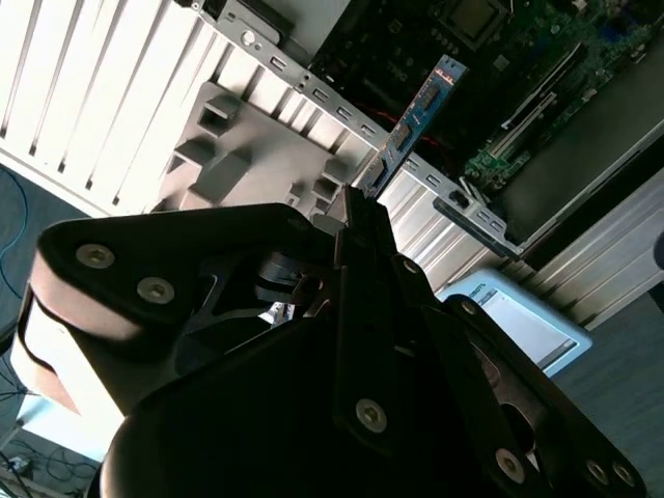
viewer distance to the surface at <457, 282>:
54 centimetres
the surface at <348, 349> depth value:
8 centimetres
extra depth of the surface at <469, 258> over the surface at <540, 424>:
46 centimetres
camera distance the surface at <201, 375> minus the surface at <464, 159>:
-34 centimetres
